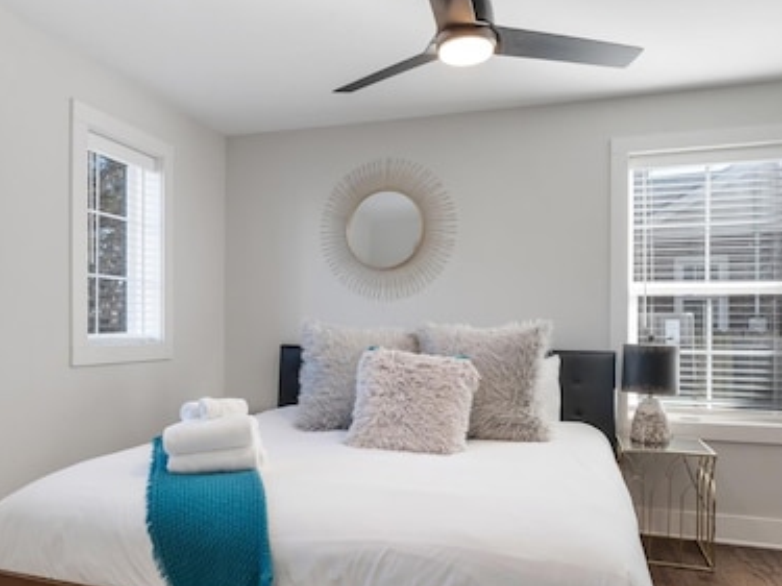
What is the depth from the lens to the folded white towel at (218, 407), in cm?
211.5
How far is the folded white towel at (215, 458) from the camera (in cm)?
177.6
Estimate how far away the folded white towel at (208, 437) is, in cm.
179.3
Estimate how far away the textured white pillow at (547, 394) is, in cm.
285.1
